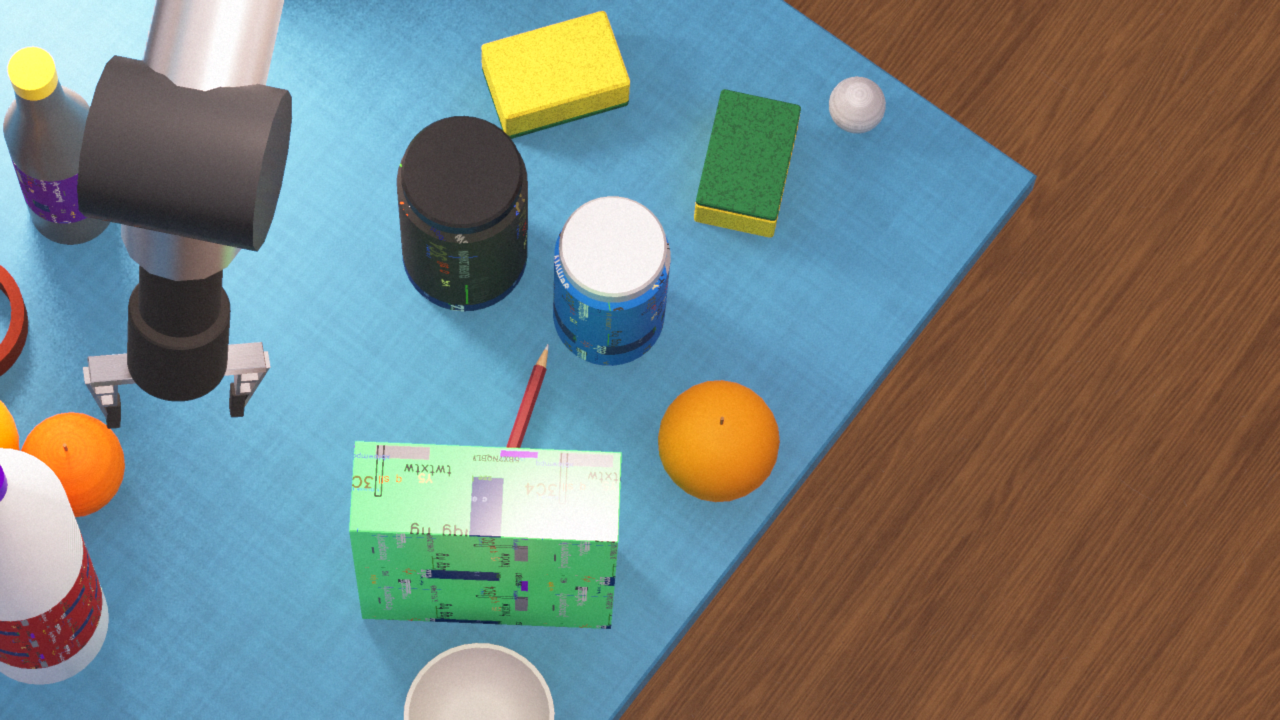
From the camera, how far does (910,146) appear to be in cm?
262.8

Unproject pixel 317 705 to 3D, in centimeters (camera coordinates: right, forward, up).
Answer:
(-21.4, 248.0, -22.9)

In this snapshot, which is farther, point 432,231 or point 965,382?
point 965,382

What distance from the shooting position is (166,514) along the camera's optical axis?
2.52 m

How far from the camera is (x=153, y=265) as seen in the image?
2.04 m

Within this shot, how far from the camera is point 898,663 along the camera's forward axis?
3362 mm

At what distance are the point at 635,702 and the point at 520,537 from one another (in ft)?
3.44

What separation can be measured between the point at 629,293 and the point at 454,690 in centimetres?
29.0

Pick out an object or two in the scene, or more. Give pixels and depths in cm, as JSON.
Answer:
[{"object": "bottle", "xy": [48, 147], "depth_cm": 244.0}, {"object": "jar", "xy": [463, 213], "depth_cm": 243.5}]

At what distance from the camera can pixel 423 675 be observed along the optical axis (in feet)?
8.07

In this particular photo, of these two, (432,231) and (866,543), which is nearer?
(432,231)

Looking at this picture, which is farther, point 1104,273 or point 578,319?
point 1104,273

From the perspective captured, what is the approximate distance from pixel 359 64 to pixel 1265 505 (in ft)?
3.78

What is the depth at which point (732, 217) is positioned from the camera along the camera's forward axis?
2.58m

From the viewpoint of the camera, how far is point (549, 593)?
2427 mm

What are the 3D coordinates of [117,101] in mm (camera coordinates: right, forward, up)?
(-276, 1973, 136)

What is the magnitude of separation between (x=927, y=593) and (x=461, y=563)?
1085 millimetres

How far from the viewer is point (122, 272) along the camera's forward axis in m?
2.58
